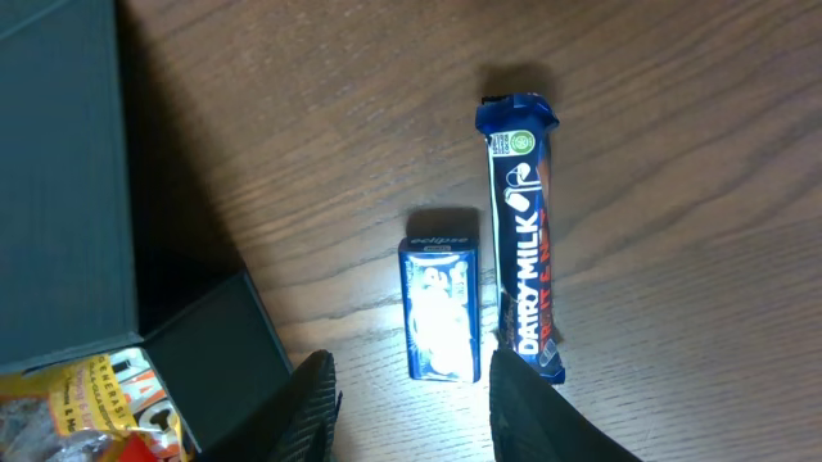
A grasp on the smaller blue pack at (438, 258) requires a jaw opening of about four centimetres.
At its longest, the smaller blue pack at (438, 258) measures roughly eight centimetres.
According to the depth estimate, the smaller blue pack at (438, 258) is twenty centimetres from the camera.
